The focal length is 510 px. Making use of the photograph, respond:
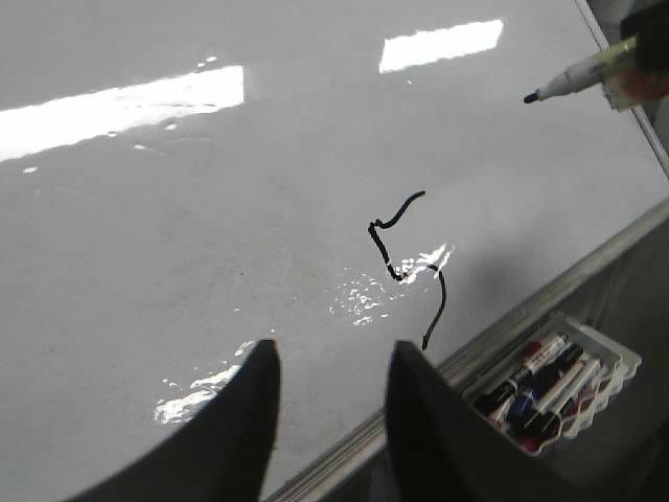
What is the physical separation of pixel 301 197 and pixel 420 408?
248 mm

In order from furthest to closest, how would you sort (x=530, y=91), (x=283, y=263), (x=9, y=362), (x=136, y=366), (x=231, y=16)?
(x=530, y=91) → (x=231, y=16) → (x=283, y=263) → (x=136, y=366) → (x=9, y=362)

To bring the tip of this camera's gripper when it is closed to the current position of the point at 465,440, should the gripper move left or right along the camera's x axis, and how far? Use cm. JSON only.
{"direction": "right", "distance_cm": 1.9}

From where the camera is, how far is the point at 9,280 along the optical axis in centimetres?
23.3

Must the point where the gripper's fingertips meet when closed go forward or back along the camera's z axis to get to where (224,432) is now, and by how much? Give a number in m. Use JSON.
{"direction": "back", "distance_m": 0.040}

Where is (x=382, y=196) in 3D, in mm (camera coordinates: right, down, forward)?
(33, -24, 359)

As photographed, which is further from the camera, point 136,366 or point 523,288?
point 523,288

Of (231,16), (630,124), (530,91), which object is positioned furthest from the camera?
(630,124)

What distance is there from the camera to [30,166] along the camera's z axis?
9.85 inches

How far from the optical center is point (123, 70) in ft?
0.943

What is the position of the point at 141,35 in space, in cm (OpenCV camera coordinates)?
(-11.1, -11.2, 29.9)

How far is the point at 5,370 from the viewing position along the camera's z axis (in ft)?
0.733

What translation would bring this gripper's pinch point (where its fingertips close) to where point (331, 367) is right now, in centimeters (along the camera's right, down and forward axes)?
(-0.2, 4.7, 18.6)

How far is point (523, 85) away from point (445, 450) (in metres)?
0.475

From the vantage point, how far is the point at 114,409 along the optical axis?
0.789 feet

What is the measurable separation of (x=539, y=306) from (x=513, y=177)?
4.36 inches

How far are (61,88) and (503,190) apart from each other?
32.8cm

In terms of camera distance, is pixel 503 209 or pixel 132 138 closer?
pixel 132 138

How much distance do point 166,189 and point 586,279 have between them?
36.7 centimetres

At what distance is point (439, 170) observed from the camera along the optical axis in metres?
0.397

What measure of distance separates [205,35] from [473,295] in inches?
10.10

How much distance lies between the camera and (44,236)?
9.65 inches

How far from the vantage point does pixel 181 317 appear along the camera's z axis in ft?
0.875

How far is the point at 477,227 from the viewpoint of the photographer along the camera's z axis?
1.323 ft

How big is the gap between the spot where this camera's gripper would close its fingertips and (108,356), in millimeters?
169

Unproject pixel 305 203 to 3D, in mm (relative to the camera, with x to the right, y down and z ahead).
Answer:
(-19, -17, 325)

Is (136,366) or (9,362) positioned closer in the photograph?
(9,362)
